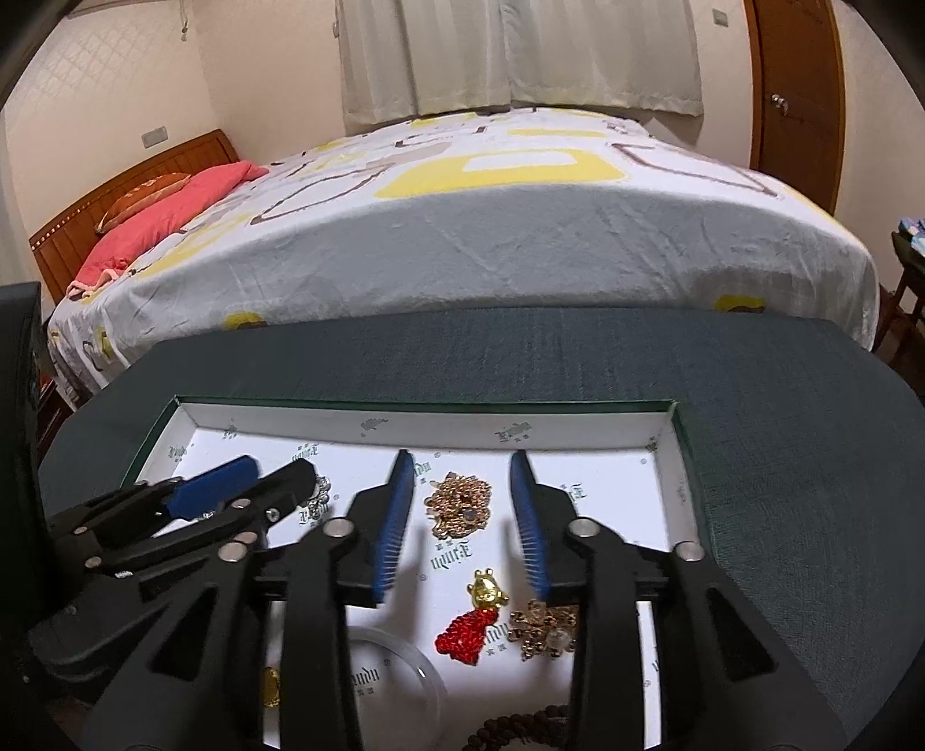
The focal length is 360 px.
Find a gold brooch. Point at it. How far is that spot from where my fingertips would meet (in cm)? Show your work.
Where the fingertips would meet: at (465, 470), depth ≈ 12.9 cm
Gold brooch: at (457, 504), depth ≈ 15.6 cm
Ahead = object depth - fingertip depth = 15.6 - 12.9 = 2.7 cm
Right of the fingertips ≈ -0.4 cm
Down from the fingertips ≈ 2.4 cm
Straight-line distance = √(ahead² + right² + down²) = √(2.7² + (-0.4)² + 2.4²) = 3.6 cm
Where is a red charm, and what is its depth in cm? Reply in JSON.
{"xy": [463, 640], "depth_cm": 10.8}
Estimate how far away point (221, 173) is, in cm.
101.8
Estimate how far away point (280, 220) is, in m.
0.382
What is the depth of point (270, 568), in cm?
6.7
